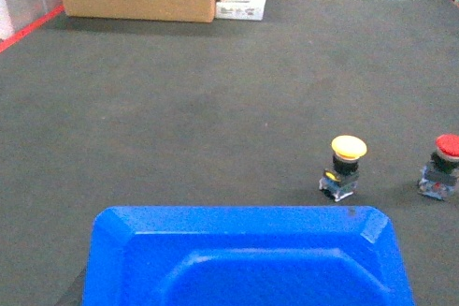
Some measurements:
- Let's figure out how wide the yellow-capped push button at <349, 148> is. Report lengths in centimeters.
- 3.7 centimeters
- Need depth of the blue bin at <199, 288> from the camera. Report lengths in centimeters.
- 6.1 centimeters
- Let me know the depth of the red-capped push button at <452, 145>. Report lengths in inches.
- 17.4 inches
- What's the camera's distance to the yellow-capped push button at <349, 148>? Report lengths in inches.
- 17.3 inches
